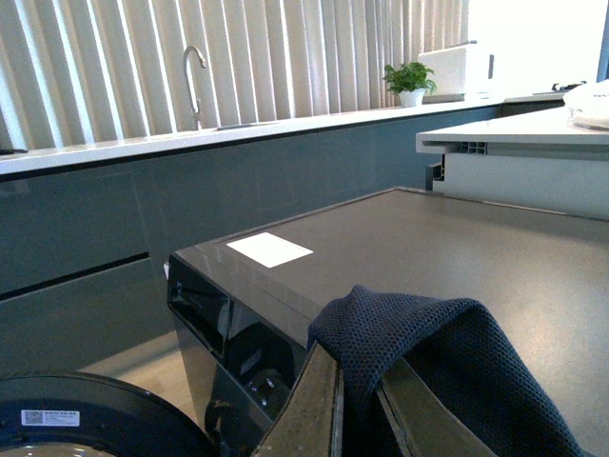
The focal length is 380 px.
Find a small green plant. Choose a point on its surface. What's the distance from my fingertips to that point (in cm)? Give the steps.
Where the fingertips would meet: at (334, 318), depth ≈ 10.0 cm
Small green plant: at (409, 78), depth ≈ 235.0 cm
Forward = object depth - fingertip depth = 235.0 - 10.0 = 225.0 cm
Right of the fingertips ≈ 64.5 cm
Down from the fingertips ≈ -98.5 cm
Total distance = sqrt(forward^2 + right^2 + down^2) = sqrt(225.0^2 + 64.5^2 + (-98.5)^2) = 253.9 cm
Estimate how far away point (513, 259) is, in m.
0.448
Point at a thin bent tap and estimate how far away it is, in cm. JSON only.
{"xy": [188, 48], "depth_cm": 178.5}
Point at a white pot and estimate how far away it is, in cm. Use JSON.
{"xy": [411, 99], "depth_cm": 242.1}
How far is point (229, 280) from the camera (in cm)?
45.3
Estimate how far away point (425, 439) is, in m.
0.060
